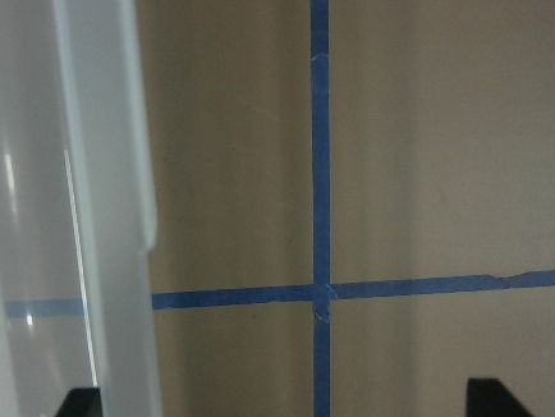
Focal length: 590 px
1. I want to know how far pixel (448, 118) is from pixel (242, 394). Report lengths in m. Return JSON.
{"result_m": 0.202}
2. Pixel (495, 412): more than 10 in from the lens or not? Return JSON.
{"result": false}
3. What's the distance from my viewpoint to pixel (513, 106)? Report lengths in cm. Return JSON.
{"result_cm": 34.7}
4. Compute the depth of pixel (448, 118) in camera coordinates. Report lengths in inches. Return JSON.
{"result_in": 13.5}
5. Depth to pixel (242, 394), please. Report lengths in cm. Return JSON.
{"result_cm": 36.2}
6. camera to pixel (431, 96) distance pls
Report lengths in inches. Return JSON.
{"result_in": 13.3}
